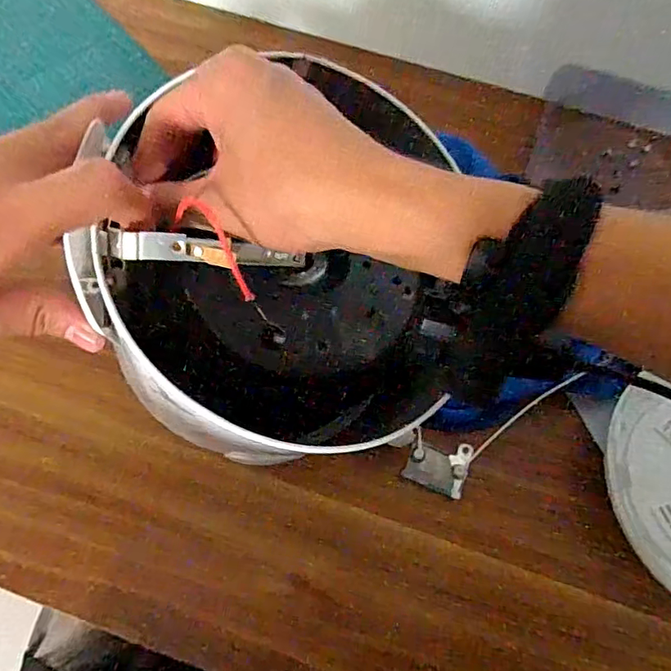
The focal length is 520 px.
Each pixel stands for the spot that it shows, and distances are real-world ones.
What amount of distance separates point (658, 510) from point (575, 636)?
0.11 m

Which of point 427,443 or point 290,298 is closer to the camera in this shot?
point 290,298

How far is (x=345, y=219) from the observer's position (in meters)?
0.20

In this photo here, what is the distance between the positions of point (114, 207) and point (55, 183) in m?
0.02

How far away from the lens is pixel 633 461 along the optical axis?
0.41 metres

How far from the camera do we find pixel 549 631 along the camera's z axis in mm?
374

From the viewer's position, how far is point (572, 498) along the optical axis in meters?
0.40

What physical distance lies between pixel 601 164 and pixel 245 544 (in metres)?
0.51

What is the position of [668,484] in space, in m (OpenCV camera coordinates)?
(0.261, 0.116, 0.407)

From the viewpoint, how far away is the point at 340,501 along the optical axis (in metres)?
0.39

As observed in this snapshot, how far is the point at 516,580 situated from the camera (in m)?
0.39

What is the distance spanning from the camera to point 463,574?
0.39m

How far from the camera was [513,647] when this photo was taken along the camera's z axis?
37.0 cm

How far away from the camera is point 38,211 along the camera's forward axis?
186 mm

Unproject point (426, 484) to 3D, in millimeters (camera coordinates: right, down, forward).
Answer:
(71, 115, 403)

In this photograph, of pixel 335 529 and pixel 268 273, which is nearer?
pixel 268 273

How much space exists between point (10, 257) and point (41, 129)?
0.07 m

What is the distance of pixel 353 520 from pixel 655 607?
0.22 meters

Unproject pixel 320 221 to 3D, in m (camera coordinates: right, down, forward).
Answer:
(-0.006, -0.044, 0.202)

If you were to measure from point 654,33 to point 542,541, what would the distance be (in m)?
0.52

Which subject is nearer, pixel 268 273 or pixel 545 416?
pixel 268 273
